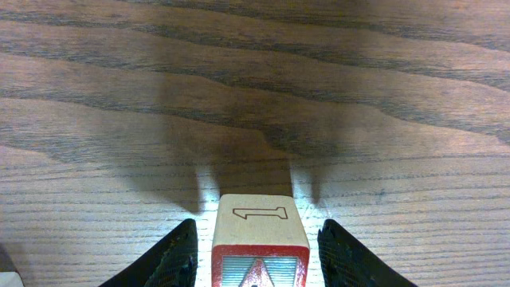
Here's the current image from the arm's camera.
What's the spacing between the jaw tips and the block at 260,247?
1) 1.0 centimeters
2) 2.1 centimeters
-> 2) 2.1 centimeters
